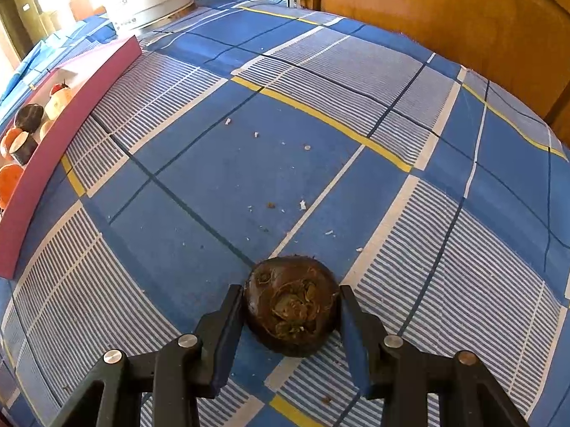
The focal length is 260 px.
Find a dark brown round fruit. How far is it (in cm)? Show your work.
Pixel: (293, 310)
Edge pixels: (248, 309), (337, 300)
Size in the image = sqrt((337 - 248)^2 + (309 - 300)^2) = 89 px
Actual size: about 3.7 cm
Distance from the camera = focal length * actual size / size in the image = 260 * 3.7 / 89 = 10.8 cm
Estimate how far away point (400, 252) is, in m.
0.129
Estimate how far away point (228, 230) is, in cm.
13.5
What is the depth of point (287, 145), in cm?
16.0
